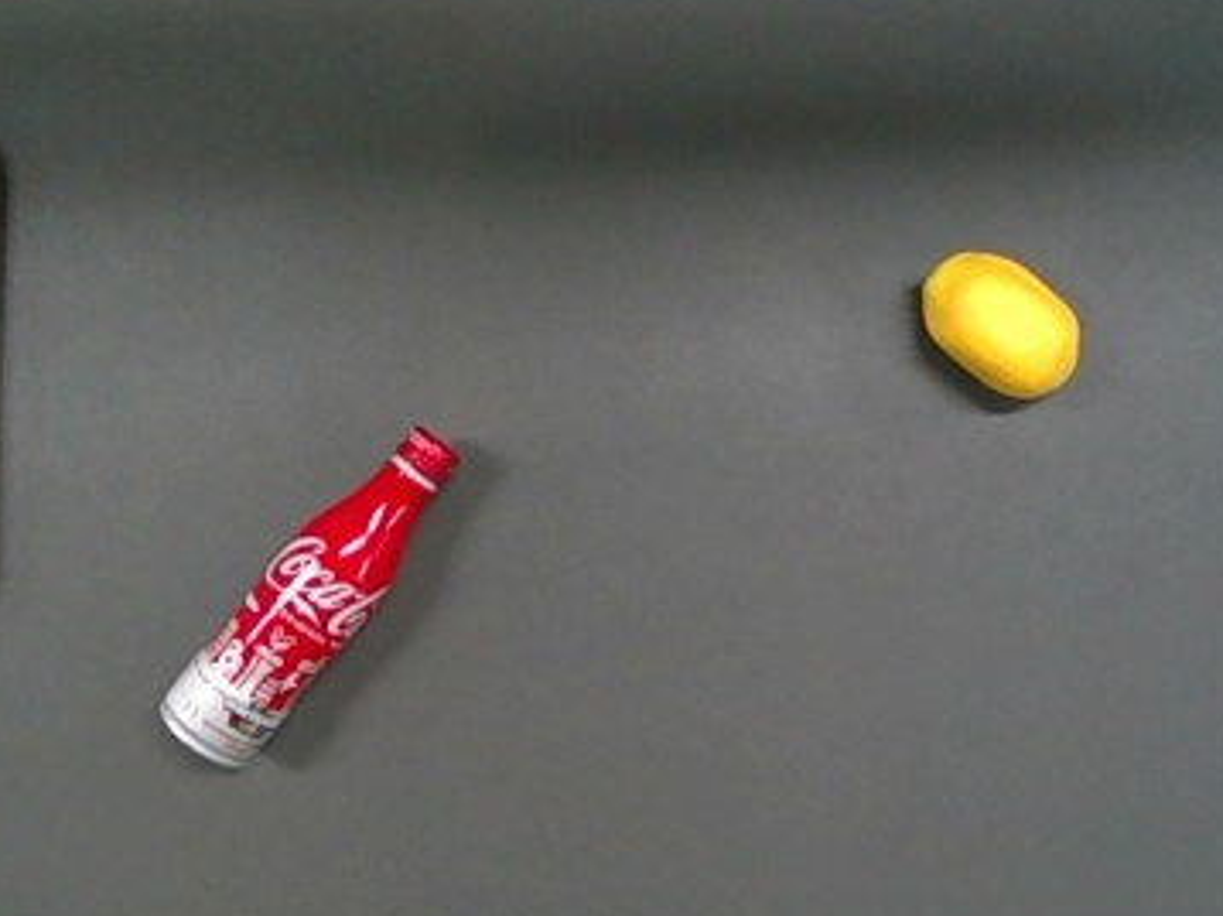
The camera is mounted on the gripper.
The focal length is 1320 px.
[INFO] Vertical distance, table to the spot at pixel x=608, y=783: 0 millimeters
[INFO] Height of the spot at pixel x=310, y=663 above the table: 29 millimeters
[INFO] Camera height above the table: 677 millimeters
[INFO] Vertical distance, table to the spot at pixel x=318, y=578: 42 millimeters
